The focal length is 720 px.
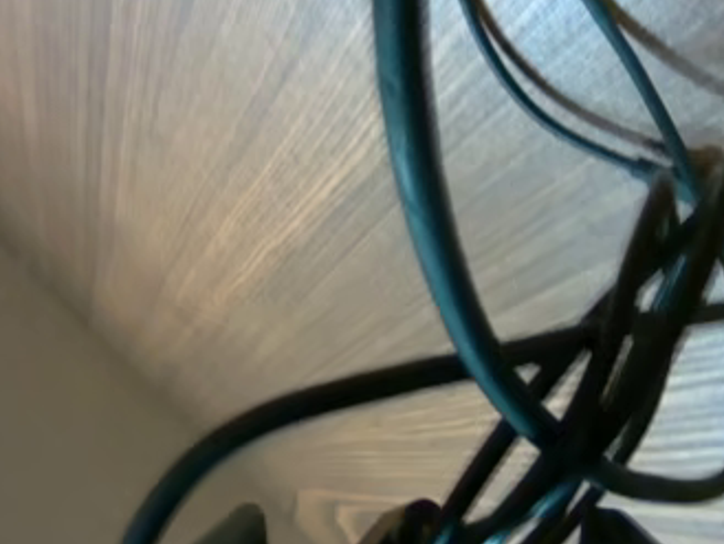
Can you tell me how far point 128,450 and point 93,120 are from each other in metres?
0.445

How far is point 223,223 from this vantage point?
42.3cm

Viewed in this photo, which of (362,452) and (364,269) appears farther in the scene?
(362,452)

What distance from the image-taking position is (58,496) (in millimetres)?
736

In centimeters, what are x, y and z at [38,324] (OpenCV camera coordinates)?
(-33.6, 5.6, 78.2)

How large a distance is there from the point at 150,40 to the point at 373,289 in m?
0.158

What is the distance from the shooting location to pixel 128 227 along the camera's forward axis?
1.725ft

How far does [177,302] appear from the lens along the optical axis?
0.566 m

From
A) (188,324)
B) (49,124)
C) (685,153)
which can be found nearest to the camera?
(685,153)

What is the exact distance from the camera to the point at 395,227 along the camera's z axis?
0.316 m

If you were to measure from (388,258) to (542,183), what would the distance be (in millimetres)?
108

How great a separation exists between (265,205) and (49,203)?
304 mm

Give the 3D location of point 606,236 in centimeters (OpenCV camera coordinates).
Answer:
(8.4, -1.2, 23.9)

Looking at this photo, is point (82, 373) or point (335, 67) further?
point (82, 373)

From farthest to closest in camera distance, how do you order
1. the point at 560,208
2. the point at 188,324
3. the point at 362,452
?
the point at 188,324 → the point at 362,452 → the point at 560,208

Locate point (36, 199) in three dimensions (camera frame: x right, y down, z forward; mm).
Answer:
(-268, -60, 620)

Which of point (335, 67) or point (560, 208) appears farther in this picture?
point (335, 67)

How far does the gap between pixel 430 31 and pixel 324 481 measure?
486mm

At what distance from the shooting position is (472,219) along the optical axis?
27.9cm

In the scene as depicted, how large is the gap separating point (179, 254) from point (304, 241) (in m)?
0.153

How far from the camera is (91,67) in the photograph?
1.316ft

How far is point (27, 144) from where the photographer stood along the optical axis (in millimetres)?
543

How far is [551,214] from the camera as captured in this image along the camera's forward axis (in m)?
0.250
